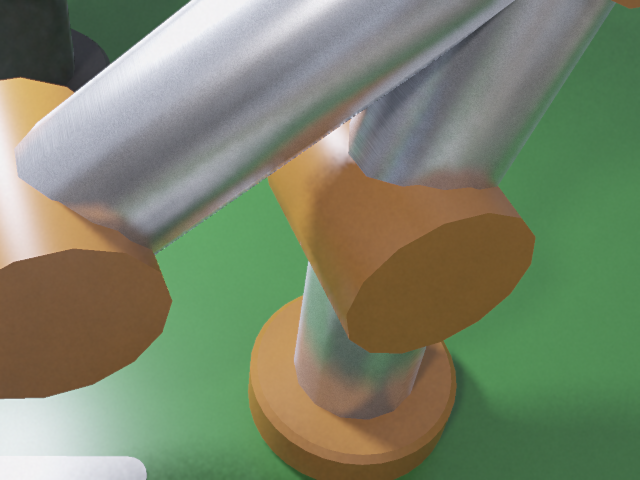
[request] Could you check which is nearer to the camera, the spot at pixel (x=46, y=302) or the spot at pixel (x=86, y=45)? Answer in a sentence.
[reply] That would be the spot at pixel (x=46, y=302).
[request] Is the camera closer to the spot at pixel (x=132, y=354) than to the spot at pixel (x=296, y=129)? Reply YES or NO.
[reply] NO
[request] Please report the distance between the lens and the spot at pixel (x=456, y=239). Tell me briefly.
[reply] 37.5 cm from the camera.
